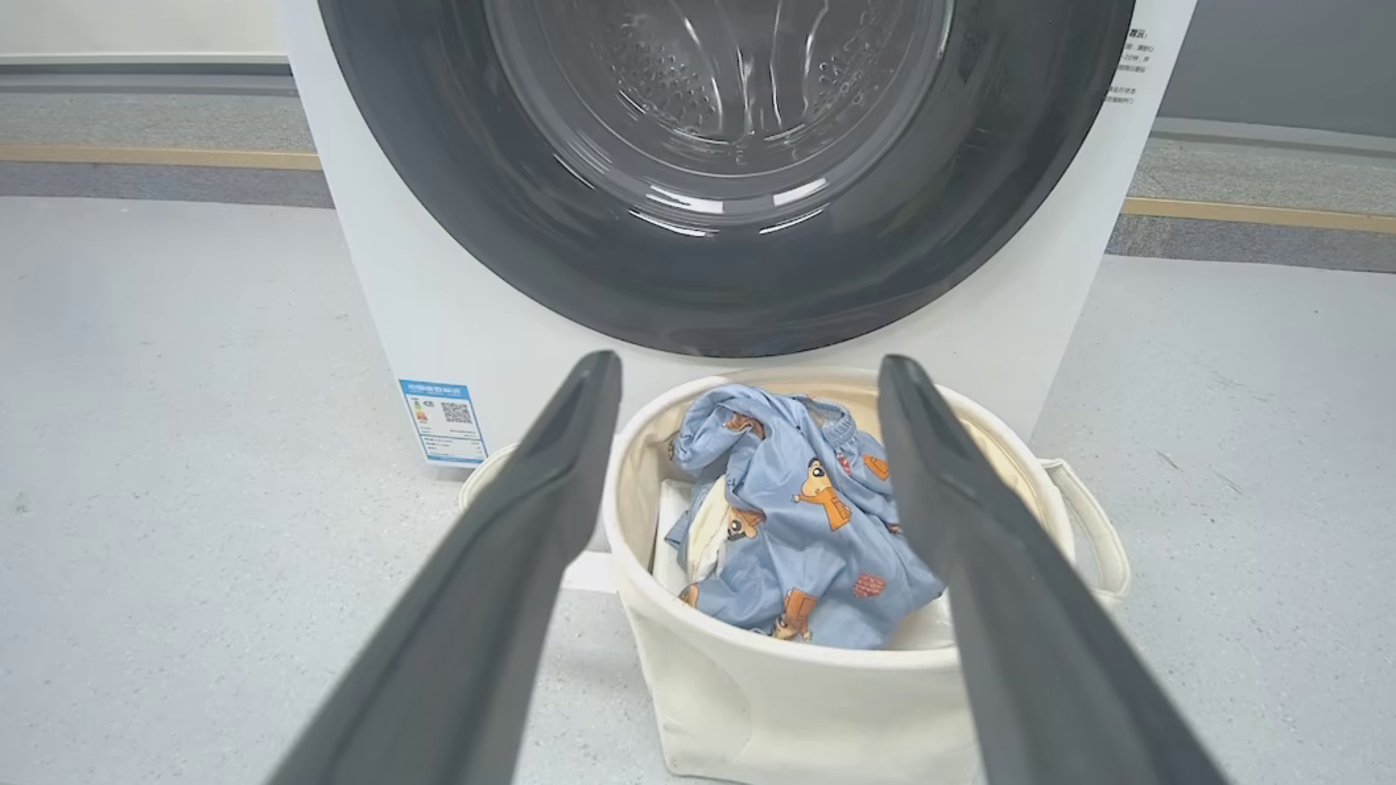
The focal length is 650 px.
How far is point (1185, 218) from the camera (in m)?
1.19
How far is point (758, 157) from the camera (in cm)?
49.1
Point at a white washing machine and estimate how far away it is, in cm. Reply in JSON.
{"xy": [735, 83], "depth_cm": 47.7}
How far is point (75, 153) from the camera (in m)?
1.18
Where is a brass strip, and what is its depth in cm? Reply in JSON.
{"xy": [1309, 219], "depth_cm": 116.0}
